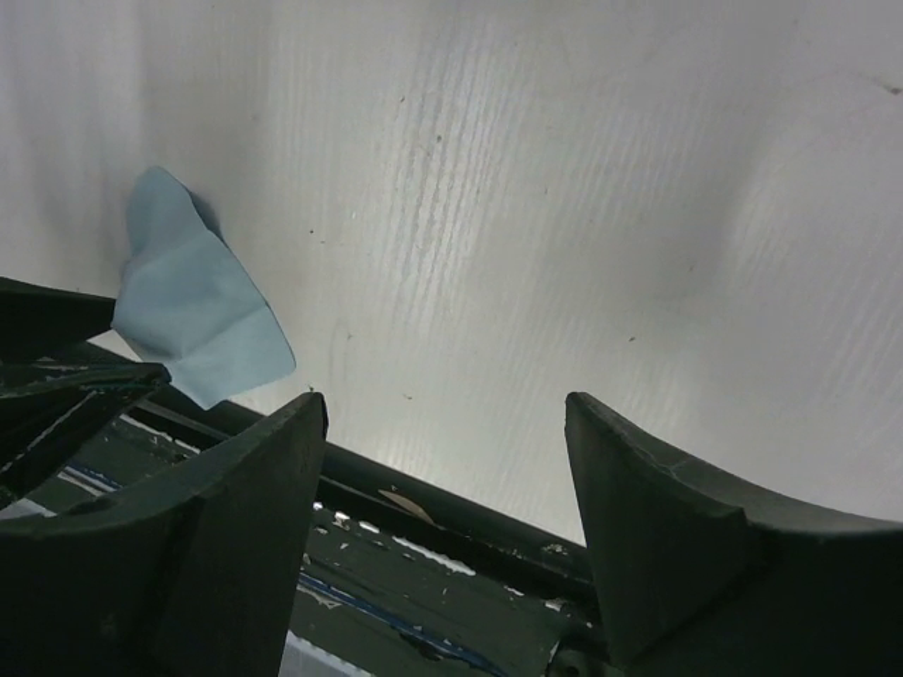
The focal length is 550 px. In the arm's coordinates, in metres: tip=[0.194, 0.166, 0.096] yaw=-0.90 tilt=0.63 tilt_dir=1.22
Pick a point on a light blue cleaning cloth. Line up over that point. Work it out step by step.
Light blue cleaning cloth: at (192, 313)
Going straight down, the gripper lands at: (522, 310)
Gap right in the picture: about -0.174 m
Gap up in the picture: about -0.019 m
Picture right, in the arm's axes = (cos(yaw), sin(yaw)) = (cos(-0.90), sin(-0.90)) = (0.622, -0.783)
Picture up, in the arm's axes = (-sin(yaw), cos(yaw)) = (0.783, 0.622)
Move = gap right * picture right + gap up * picture up = -0.174 * (0.622, -0.783) + (-0.019) * (0.783, 0.622) = (-0.123, 0.124) m
New position = tip + move = (0.194, 0.166) + (-0.123, 0.124) = (0.071, 0.290) m
Distance to move = sqrt((-0.123)^2 + 0.124^2) = 0.175 m
Lined up before moving (within 0.02 m)? 0.175 >= 0.02, so no
